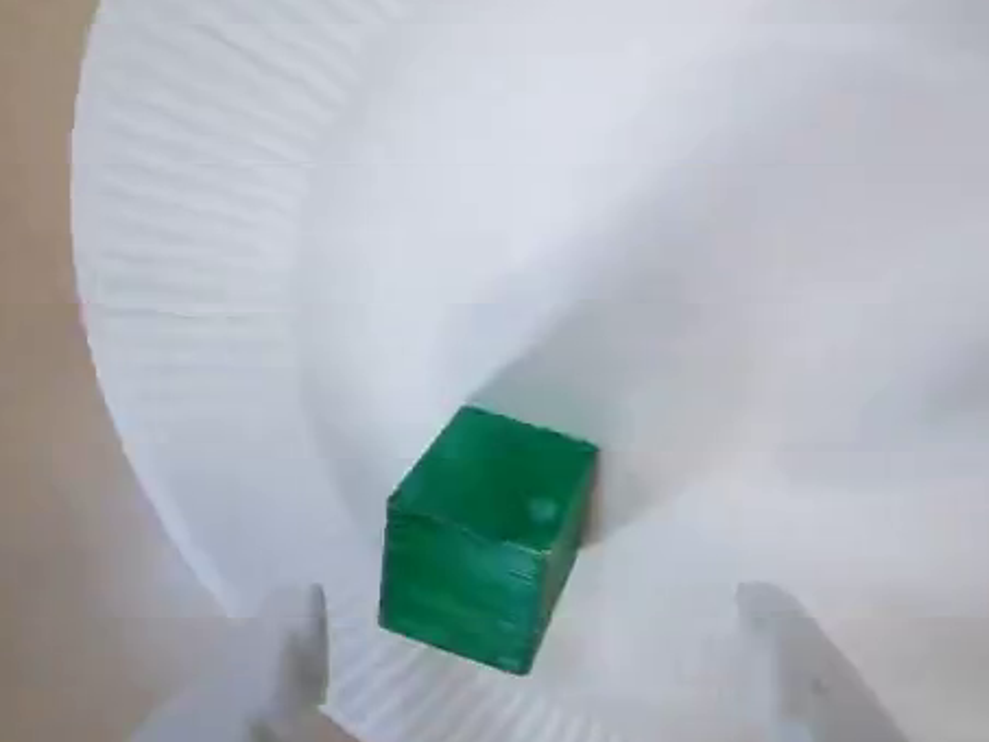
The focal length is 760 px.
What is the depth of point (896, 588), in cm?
11.7
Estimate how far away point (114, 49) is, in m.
0.10
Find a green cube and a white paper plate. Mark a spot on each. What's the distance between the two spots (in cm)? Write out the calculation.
Green cube: pixel (485, 540), depth ~ 9.3 cm
White paper plate: pixel (197, 256), depth ~ 10.9 cm
Offset across the image ~ 5.5 cm
Depth offset = 10.9 - 9.3 = 1.6 cm
Straight-line distance = sqrt(offset across the image**2 + depth offset**2) = sqrt(5.5**2 + 1.6**2) = 5.7 cm
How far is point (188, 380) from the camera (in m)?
0.12
